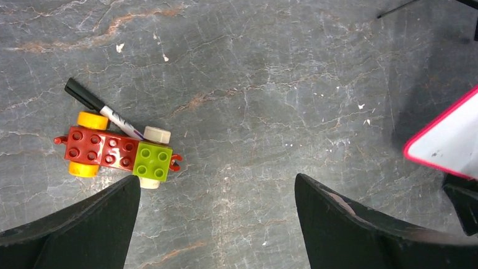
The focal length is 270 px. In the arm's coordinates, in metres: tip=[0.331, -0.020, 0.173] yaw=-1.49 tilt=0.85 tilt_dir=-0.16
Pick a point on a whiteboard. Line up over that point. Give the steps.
Whiteboard: pixel (449, 152)
Where the gripper would land: (182, 157)
Error right in the image ≈ 0.326 m
Error up in the image ≈ 0.000 m
Image right, in the arm's axes = (cos(yaw), sin(yaw)) = (cos(-1.49), sin(-1.49)) = (0.081, -0.997)
Image up, in the arm's axes = (-sin(yaw), cos(yaw)) = (0.997, 0.081)
Move = error right * image right + error up * image up = 0.326 * (0.081, -0.997) + 0.000 * (0.997, 0.081) = (0.026, -0.325) m
Goal = tip + move = (0.331, -0.020) + (0.026, -0.325) = (0.357, -0.345) m
Length of the move = sqrt(0.026^2 + (-0.325)^2) = 0.326 m
Lined up to begin with (within 0.02 m)? 0.326 >= 0.02, so no
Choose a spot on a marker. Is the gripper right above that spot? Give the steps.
Marker: pixel (75, 90)
Where the gripper would land: (182, 157)
Error right in the image ≈ -0.102 m
Error up in the image ≈ 0.068 m
Image right, in the arm's axes = (cos(yaw), sin(yaw)) = (cos(-1.49), sin(-1.49)) = (0.081, -0.997)
Image up, in the arm's axes = (-sin(yaw), cos(yaw)) = (0.997, 0.081)
Move = error right * image right + error up * image up = -0.102 * (0.081, -0.997) + 0.068 * (0.997, 0.081) = (0.060, 0.107) m
Goal = tip + move = (0.331, -0.020) + (0.060, 0.107) = (0.391, 0.087) m
Length of the move = sqrt(0.060^2 + 0.107^2) = 0.123 m
Lined up (within 0.02 m)? 0.123 >= 0.02, so no
